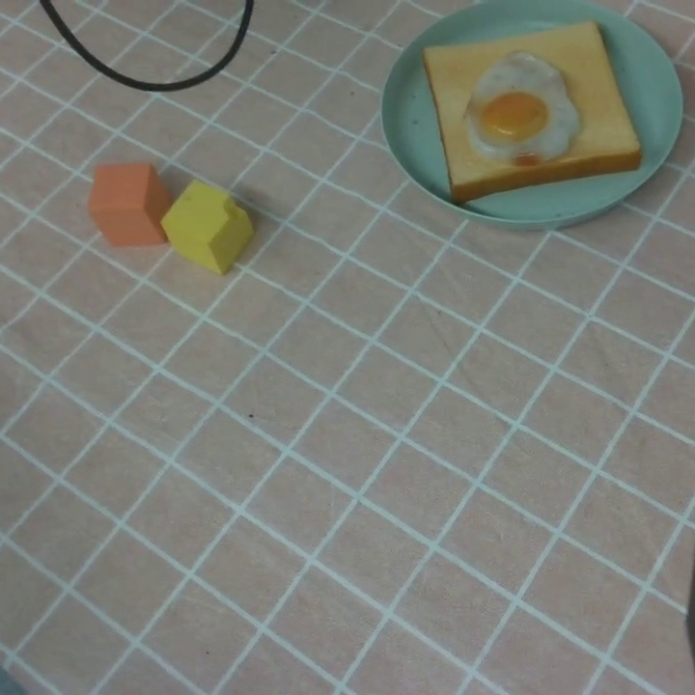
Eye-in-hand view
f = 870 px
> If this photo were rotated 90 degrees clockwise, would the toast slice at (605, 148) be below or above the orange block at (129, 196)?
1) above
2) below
2)
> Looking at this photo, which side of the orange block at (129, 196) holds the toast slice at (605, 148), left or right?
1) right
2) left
1)
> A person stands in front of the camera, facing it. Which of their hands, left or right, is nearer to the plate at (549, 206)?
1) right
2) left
2)
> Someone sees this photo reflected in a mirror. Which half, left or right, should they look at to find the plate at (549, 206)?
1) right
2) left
2)
